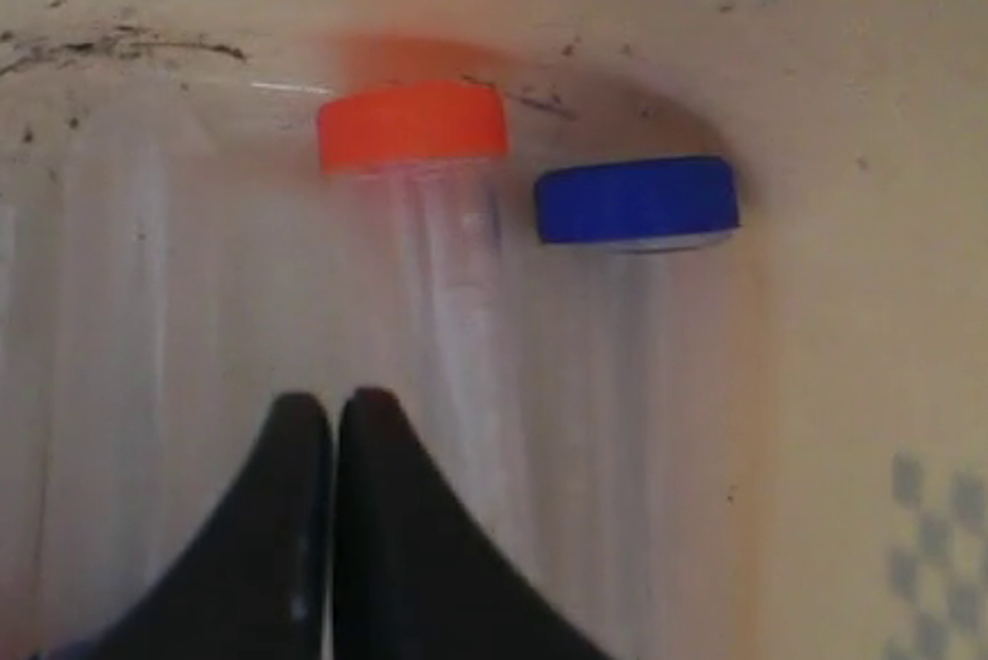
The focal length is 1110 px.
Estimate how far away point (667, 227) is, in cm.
19.6
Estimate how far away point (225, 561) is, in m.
0.08
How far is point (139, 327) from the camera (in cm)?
21.6
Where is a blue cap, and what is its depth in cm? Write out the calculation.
Position in the image: (676, 196)
Opposite edges: (535, 206), (734, 195)
Size in the image = √((734 − 535)² + (206 − 195)²) = 199 px
Physical size ≈ 3.5 cm
Depth = focal length × physical size ÷ size in the image = 1110 × 3.5 ÷ 199 = 19.5 cm
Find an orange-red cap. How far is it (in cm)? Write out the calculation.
Position in the image: (429, 121)
Opposite edges: (319, 132), (504, 114)
Size in the image = √((504 − 319)² + (132 − 114)²) = 186 px
Physical size ≈ 3.3 cm
Depth = focal length × physical size ÷ size in the image = 1110 × 3.3 ÷ 186 = 19.7 cm
